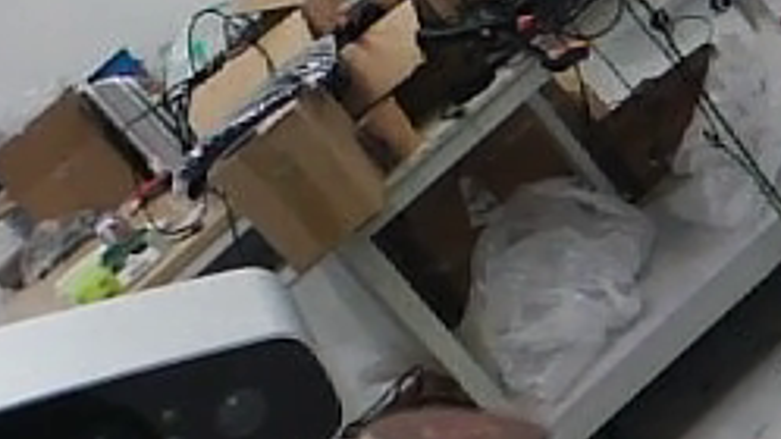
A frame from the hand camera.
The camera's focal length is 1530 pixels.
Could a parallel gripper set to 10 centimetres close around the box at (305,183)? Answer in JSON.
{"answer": false}
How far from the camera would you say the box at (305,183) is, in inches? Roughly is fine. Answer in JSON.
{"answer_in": 89}
